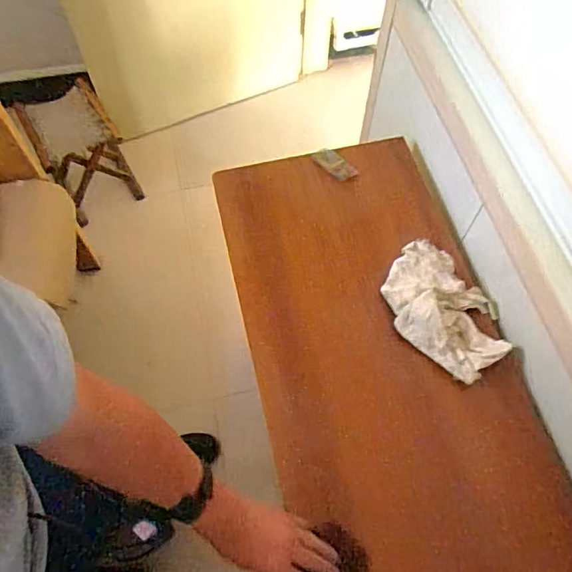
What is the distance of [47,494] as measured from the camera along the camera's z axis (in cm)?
50.5

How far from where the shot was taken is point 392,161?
95.7 cm

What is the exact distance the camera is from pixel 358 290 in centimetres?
88.4

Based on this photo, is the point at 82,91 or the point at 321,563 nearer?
the point at 321,563

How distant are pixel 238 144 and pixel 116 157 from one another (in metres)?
0.523

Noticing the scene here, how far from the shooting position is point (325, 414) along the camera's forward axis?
0.877 meters

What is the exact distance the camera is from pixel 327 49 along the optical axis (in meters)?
1.906

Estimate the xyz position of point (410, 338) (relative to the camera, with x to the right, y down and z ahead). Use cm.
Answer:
(19.7, 8.4, 80.2)

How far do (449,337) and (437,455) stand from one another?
202mm

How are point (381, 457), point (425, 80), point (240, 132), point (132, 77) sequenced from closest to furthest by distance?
point (381, 457) → point (425, 80) → point (132, 77) → point (240, 132)

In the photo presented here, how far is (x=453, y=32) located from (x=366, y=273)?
442 millimetres

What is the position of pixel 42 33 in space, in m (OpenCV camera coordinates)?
(-0.785, -0.815, 1.635)

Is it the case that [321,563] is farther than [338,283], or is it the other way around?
[338,283]

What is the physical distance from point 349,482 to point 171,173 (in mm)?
1372

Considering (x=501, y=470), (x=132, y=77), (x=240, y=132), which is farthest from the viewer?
(x=240, y=132)

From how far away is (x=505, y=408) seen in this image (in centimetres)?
78.1

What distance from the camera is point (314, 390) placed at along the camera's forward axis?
88.7 cm

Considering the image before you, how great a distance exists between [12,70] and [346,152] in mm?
1373

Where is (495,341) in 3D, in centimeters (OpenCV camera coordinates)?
(32.7, 8.7, 79.0)

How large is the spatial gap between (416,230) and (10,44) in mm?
1540

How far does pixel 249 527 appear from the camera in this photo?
613mm

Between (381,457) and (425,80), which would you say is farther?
(425,80)

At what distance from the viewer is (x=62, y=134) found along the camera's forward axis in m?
1.562
